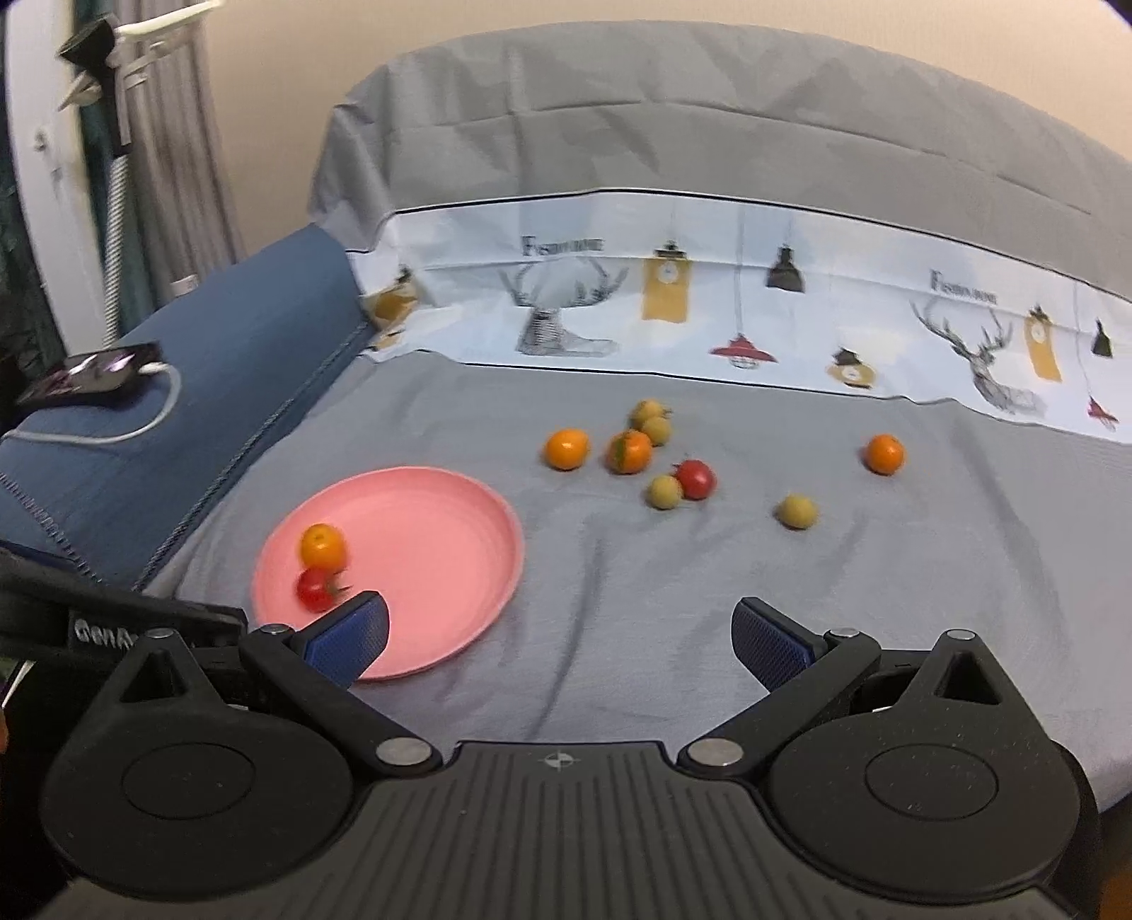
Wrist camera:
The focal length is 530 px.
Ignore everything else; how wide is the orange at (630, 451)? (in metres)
I'd estimate 0.039 metres.
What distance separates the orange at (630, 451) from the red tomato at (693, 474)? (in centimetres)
Close to 5.8 centimetres.
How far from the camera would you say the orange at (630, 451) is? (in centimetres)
Looks like 44.6 centimetres.
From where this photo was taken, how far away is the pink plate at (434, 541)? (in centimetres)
It's about 39.1 centimetres away.
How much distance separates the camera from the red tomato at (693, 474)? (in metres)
Around 0.421 metres.
